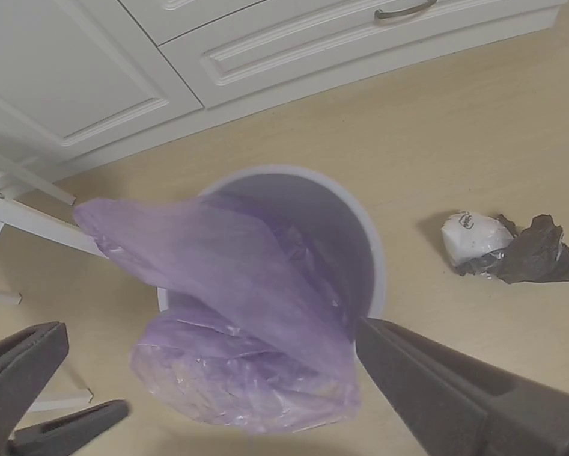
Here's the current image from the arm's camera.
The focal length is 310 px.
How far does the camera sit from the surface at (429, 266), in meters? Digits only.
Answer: 0.494
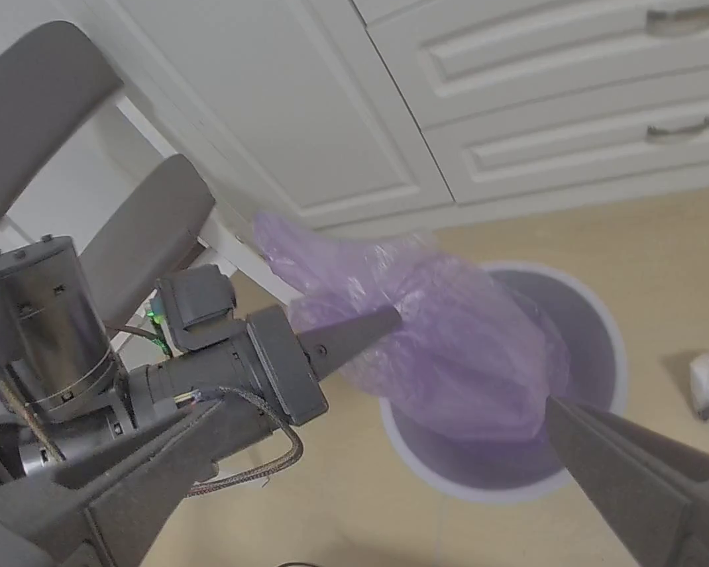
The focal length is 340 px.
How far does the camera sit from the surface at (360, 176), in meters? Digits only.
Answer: 0.630
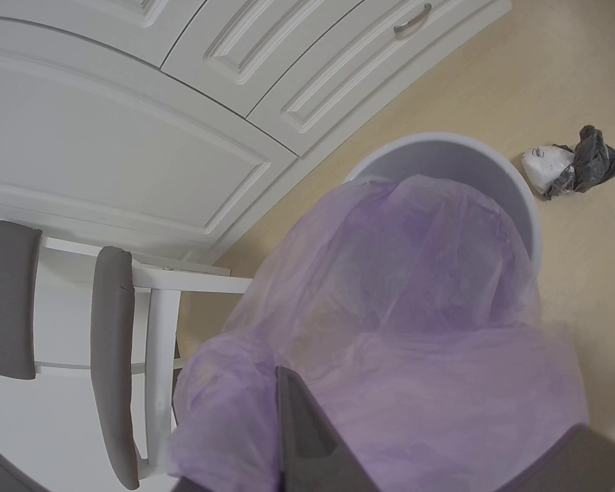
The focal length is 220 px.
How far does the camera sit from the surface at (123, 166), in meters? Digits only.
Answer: 0.340
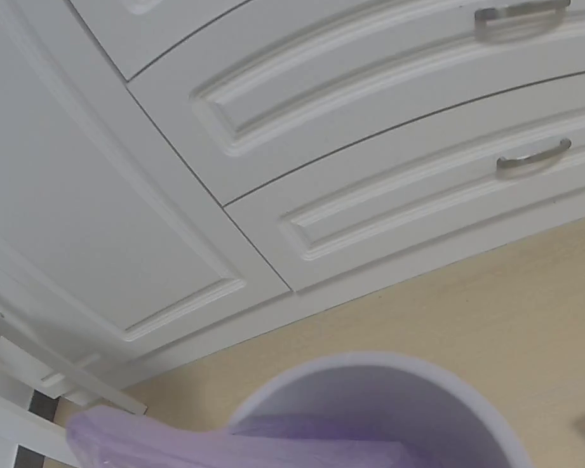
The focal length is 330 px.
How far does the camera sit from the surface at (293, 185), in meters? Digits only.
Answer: 0.420
